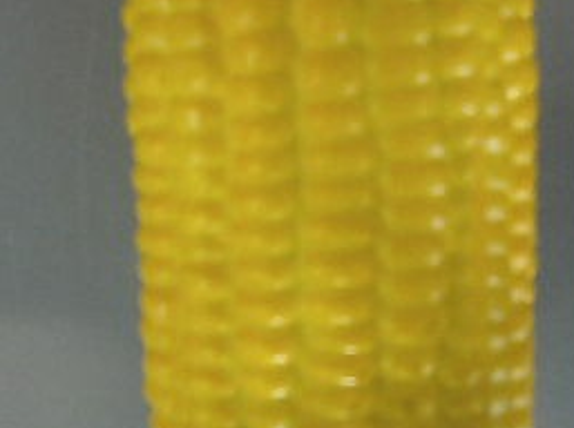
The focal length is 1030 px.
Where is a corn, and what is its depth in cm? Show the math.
Location: (329, 54)
Opposite edges: (141, 278), (532, 278)
Apparent size = 532 - 141 = 391 px
Actual size ~ 4.6 cm
Depth = focal length * actual size / apparent size = 1030 * 4.6 / 391 = 12.1 cm
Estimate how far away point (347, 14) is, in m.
0.110
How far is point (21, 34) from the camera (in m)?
0.199
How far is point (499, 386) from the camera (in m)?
0.121
